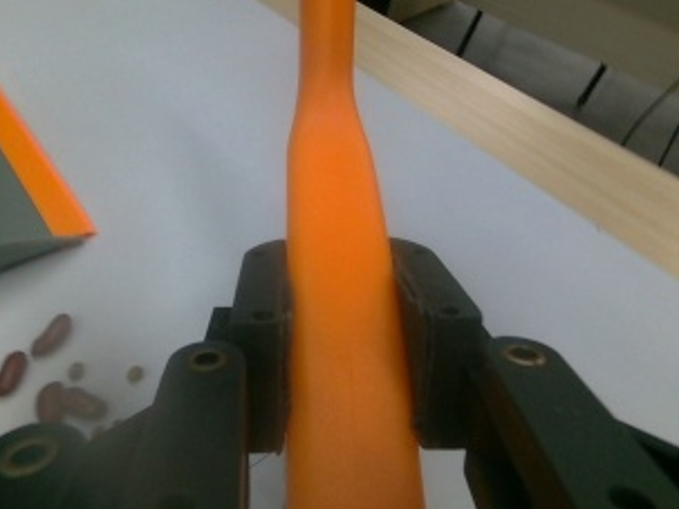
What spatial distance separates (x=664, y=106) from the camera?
1.107m

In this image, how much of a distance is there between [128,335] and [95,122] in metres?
0.133

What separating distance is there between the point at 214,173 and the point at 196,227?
0.035m

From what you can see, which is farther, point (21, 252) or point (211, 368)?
point (21, 252)

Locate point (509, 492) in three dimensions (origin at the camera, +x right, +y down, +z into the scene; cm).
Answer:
(2.2, 3.1, 6.5)

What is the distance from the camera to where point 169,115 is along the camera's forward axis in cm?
25.3

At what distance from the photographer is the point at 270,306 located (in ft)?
0.257

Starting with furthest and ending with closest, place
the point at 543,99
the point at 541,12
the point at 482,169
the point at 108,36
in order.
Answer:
the point at 543,99
the point at 541,12
the point at 108,36
the point at 482,169

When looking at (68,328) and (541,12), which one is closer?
(68,328)

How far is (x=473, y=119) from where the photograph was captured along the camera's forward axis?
0.310 meters

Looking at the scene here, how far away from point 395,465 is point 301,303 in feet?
0.096

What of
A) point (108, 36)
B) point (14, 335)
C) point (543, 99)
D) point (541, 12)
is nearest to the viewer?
point (14, 335)

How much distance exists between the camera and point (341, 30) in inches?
3.81

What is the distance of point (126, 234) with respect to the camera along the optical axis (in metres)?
0.199

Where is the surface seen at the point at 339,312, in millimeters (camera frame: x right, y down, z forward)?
(0, 10, 83)

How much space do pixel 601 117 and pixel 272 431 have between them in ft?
5.251

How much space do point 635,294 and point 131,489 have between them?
0.214m

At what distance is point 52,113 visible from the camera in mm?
244

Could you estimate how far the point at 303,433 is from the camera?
75mm

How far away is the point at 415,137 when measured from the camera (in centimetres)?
26.1

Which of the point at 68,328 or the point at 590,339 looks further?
the point at 590,339

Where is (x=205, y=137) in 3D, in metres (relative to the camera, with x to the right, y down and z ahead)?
(-0.069, -0.060, 0.244)

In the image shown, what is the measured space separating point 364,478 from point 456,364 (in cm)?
2.2
